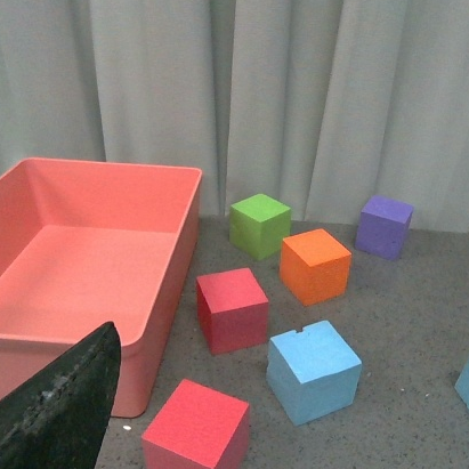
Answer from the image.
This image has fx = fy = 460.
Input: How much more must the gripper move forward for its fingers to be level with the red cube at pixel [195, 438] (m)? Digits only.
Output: 0.137
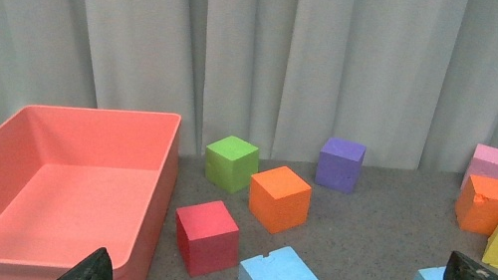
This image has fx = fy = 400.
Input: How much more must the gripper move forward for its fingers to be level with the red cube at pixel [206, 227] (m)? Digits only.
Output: 0.294
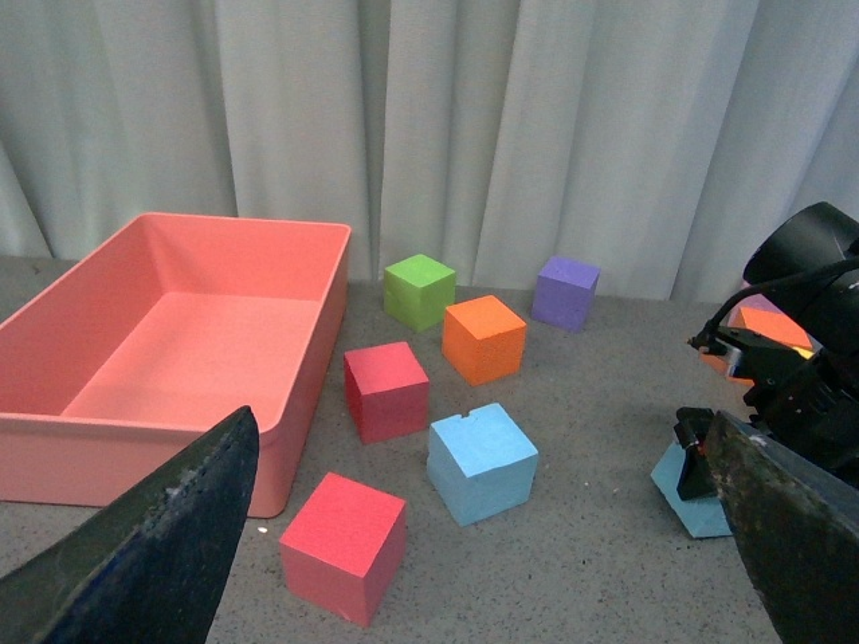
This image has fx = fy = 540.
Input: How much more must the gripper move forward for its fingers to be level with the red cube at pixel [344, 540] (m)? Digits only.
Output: 0.138
